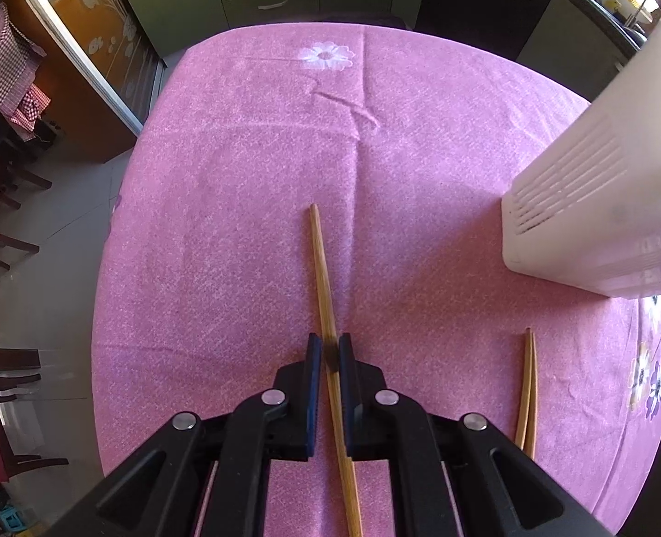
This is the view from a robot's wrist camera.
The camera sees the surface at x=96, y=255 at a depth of 34.6 inches.
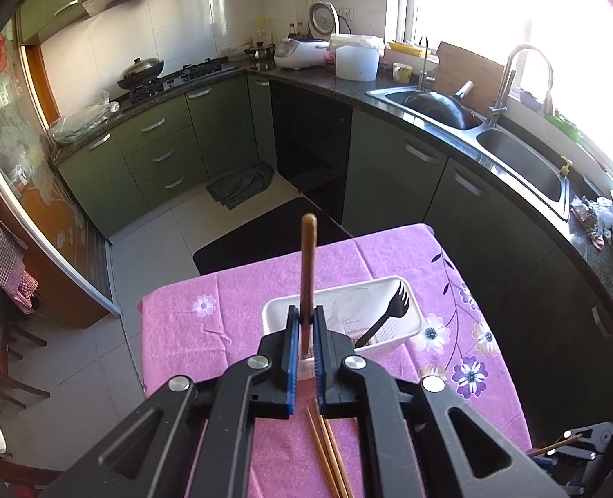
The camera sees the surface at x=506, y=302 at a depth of 24.6 inches.
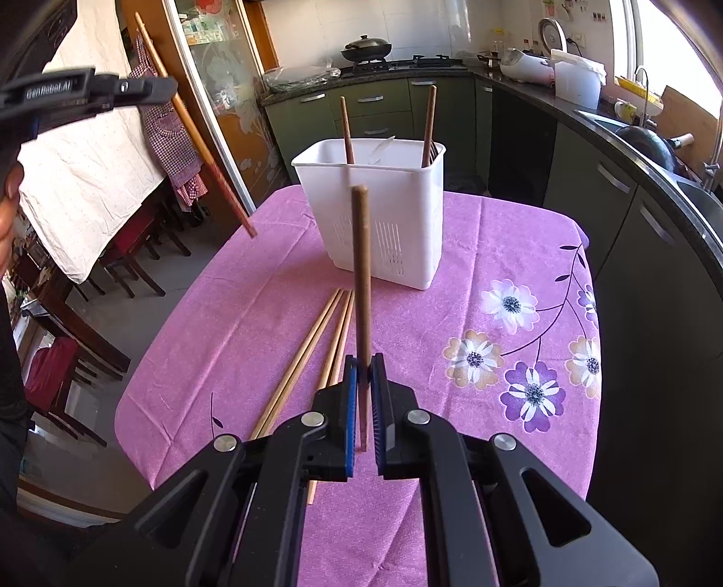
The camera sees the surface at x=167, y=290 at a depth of 63.8 inches.
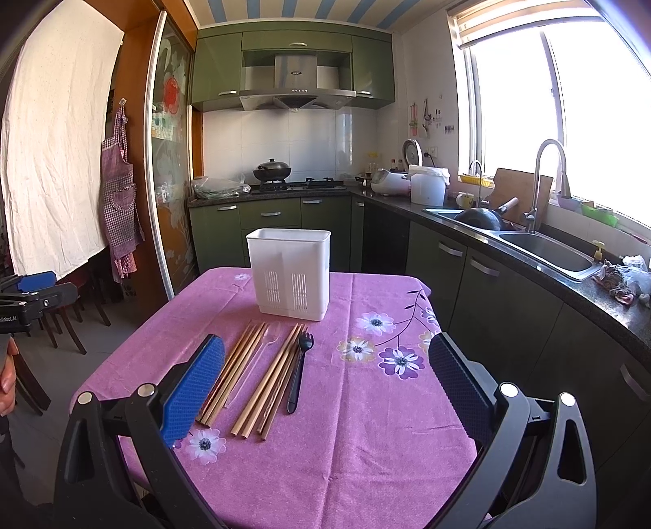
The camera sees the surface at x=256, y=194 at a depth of 70.8 inches.
